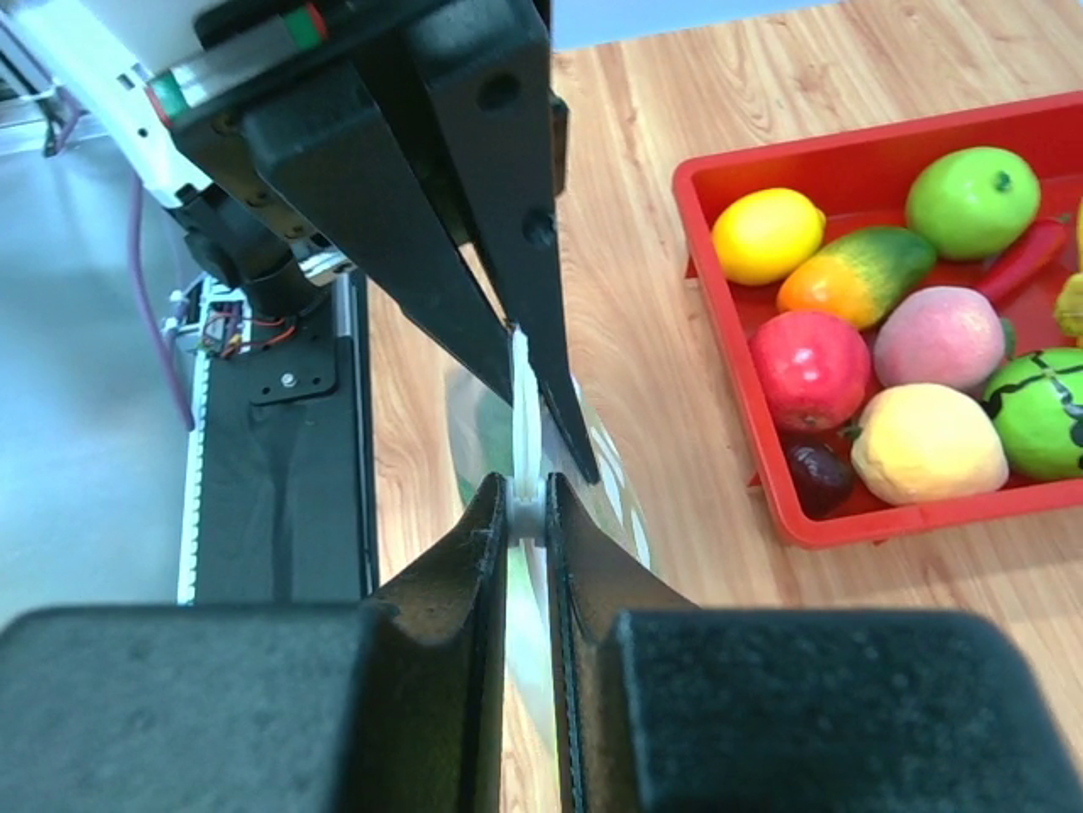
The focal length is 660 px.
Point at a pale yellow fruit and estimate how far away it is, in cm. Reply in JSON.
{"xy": [926, 444], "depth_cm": 37.1}
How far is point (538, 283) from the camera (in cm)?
14.4
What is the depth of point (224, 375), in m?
0.526
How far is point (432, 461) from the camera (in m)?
0.482
